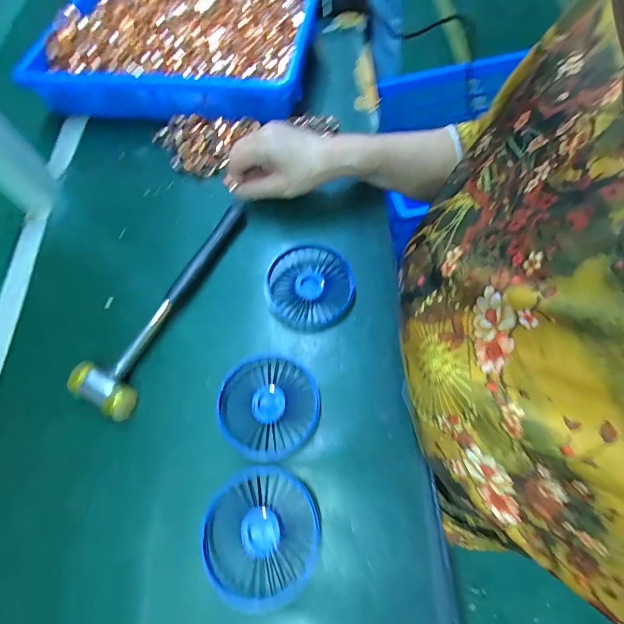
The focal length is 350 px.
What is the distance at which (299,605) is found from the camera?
252 mm

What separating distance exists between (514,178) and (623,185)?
0.071 m

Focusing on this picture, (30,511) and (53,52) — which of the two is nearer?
(30,511)

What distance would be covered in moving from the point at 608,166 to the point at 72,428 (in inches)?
17.05

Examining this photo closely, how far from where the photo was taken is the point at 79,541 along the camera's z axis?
28.8cm

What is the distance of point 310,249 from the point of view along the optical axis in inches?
14.33

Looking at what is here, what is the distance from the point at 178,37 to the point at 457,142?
36.8 centimetres

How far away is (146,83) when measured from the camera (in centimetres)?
41.5

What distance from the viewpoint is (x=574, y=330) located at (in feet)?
0.531

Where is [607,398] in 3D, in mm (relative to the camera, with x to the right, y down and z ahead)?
(132, 39, 154)

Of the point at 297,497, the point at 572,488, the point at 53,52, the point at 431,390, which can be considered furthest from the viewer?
the point at 53,52

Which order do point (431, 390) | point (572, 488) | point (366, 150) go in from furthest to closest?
point (366, 150), point (431, 390), point (572, 488)

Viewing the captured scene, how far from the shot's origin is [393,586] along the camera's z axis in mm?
257

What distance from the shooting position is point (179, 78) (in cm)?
42.2

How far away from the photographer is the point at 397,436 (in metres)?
0.298

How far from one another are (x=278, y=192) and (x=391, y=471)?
0.936 feet

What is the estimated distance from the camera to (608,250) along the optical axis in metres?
0.155

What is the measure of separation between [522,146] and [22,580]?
1.596ft

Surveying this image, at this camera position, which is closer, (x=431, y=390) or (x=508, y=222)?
(x=508, y=222)

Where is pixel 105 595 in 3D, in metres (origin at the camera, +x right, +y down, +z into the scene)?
(-0.163, 0.224, 0.274)

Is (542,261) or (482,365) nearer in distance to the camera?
(542,261)

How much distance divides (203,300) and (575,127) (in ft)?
1.061

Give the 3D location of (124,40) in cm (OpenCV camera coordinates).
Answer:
(-23.8, -34.4, 44.0)
